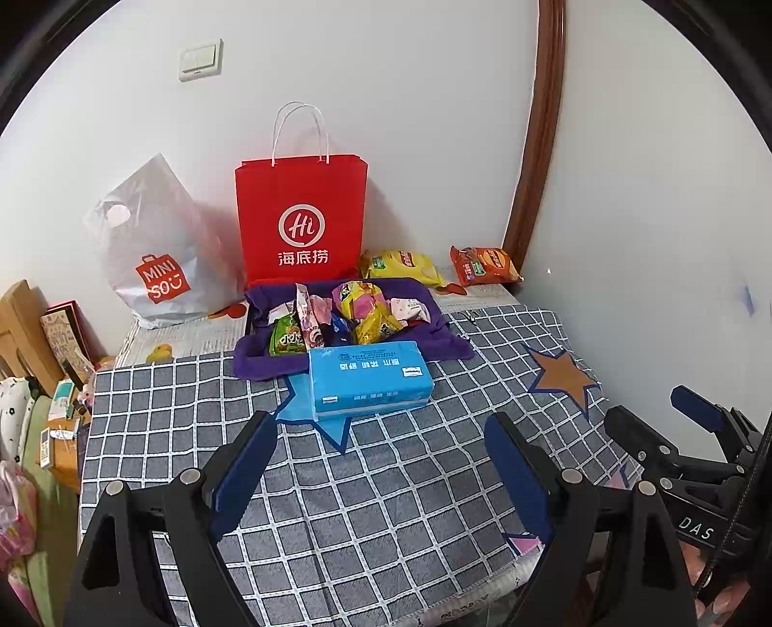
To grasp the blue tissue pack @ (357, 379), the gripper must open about 0.09 m.
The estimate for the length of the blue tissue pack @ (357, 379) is 0.15 m.
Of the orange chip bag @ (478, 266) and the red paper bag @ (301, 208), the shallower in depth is the red paper bag.
